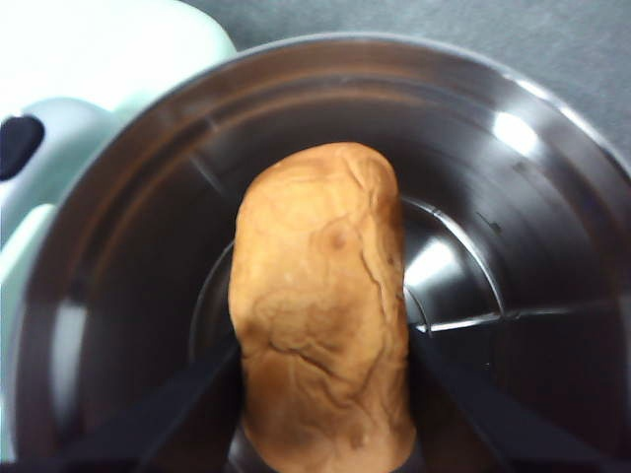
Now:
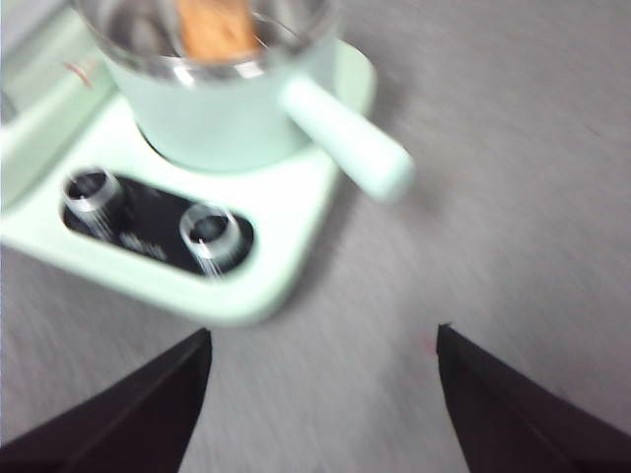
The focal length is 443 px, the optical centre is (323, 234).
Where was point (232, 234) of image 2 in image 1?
out of view
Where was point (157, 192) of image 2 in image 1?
out of view
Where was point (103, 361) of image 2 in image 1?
out of view
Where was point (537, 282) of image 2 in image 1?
out of view
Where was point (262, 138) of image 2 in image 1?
out of view
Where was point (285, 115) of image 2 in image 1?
out of view
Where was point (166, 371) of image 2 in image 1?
on the gripper
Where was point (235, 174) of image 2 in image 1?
out of view
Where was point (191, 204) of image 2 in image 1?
out of view
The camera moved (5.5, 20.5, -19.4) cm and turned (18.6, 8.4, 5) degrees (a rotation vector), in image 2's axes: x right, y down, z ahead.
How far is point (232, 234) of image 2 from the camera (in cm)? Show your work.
Same point in image 1: out of view, so can't triangulate
Depth by eye ≈ 27.1 cm
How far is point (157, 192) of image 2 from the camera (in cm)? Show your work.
Same point in image 1: out of view, so can't triangulate
Depth by eye ≈ 30.7 cm
